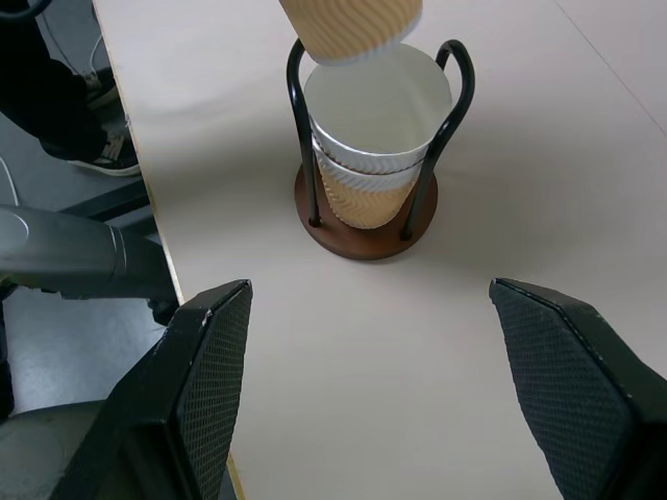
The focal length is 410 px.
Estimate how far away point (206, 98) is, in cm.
35.9
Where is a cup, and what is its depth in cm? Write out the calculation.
Pixel: (399, 108)
Edge pixels: (312, 131), (450, 93)
Span in pixels = √((450 − 312)² + (131 − 93)²) = 143 px
Real span ≈ 7.5 cm
Depth = focal length × real span ÷ span in pixels = 410 × 7.5 ÷ 143 = 21.5 cm
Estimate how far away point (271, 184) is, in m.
0.33
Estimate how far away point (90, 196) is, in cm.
107.0
